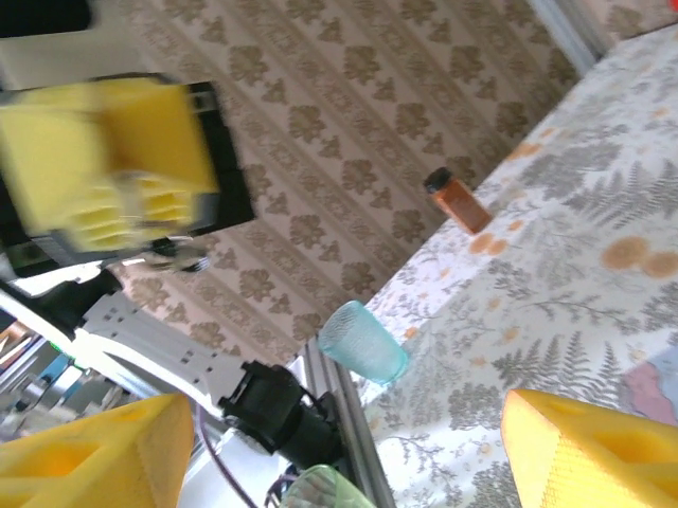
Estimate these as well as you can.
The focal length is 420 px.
the teal cup at (362,341) depth:
497 mm
the surface at (125,200)-the surface at (386,69) closer to camera:
The surface at (125,200)
more distant: the surface at (246,234) or the surface at (337,449):
The surface at (246,234)
farthest of the surface at (93,216) and the surface at (498,173):
The surface at (498,173)
distance from the teal cup at (362,341) to the surface at (498,173):
404 mm
